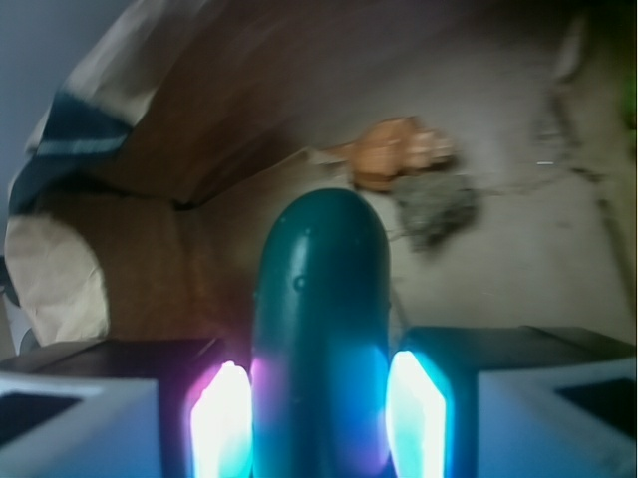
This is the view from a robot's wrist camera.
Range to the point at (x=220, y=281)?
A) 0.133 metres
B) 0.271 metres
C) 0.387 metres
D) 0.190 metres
D) 0.190 metres
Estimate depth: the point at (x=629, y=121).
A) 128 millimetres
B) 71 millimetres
A) 128 millimetres
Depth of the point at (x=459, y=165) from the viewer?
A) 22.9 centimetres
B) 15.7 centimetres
B) 15.7 centimetres
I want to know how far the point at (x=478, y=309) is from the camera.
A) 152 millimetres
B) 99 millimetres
A) 152 millimetres
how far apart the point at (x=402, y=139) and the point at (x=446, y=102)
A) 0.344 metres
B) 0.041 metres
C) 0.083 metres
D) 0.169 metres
B) 0.041 metres
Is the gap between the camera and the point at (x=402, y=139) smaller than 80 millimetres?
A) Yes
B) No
B) No
